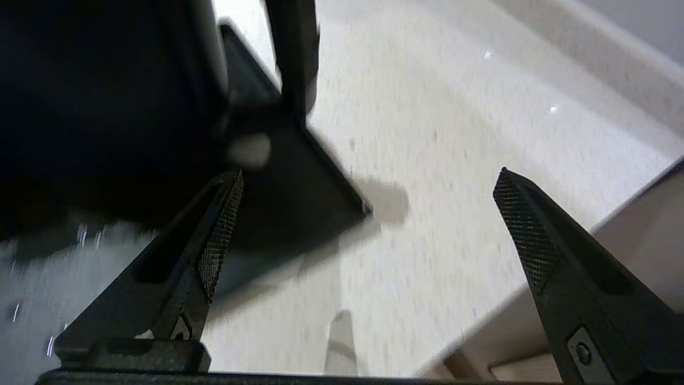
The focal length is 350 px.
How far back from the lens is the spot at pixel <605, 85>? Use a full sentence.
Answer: From the lens, the spot at pixel <605, 85> is about 397 mm away.
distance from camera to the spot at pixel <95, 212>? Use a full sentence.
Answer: The spot at pixel <95, 212> has a depth from the camera of 214 mm.
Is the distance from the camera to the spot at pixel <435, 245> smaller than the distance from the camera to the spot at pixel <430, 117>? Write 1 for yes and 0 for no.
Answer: 1
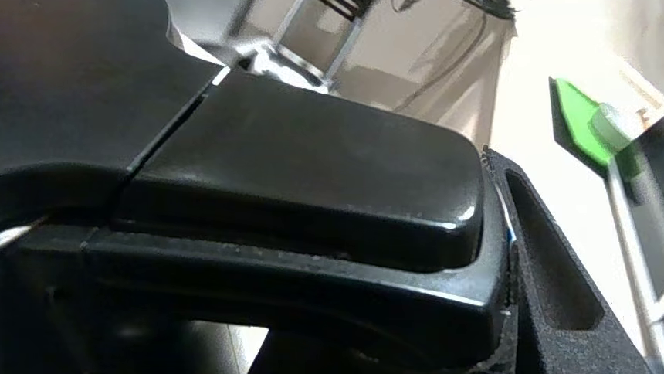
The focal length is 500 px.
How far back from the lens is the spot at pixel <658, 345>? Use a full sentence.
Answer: From the lens, the spot at pixel <658, 345> is about 548 mm away.
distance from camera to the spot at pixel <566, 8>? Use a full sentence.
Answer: The spot at pixel <566, 8> has a depth from the camera of 1380 mm.
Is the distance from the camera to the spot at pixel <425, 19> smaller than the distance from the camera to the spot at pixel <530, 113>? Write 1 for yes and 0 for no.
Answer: 0
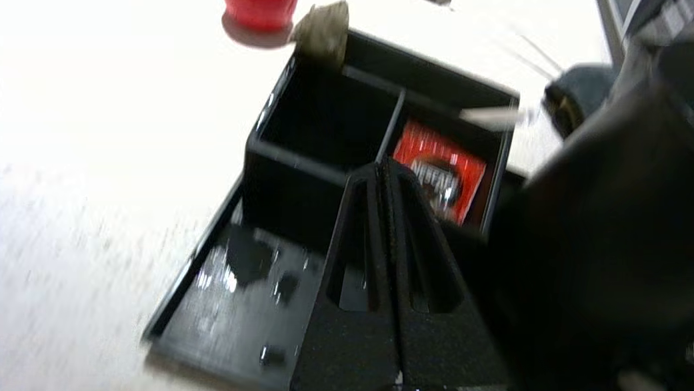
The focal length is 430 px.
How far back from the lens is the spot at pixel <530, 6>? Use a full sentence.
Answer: From the lens, the spot at pixel <530, 6> is about 609 mm away.
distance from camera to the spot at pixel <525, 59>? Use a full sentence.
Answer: The spot at pixel <525, 59> has a depth from the camera of 521 mm.
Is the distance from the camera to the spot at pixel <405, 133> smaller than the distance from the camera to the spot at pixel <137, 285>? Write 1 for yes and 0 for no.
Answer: 0
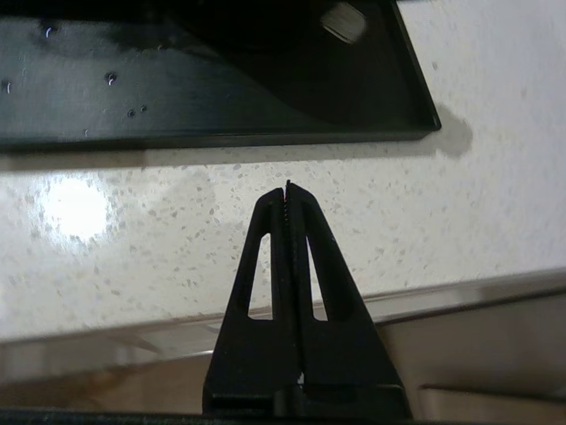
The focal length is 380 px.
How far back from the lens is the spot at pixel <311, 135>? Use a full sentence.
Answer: From the lens, the spot at pixel <311, 135> is about 227 mm away.
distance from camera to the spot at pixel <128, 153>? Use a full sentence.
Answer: The spot at pixel <128, 153> has a depth from the camera of 205 mm.
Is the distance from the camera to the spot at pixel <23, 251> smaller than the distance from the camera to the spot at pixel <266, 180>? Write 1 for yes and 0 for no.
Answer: 1
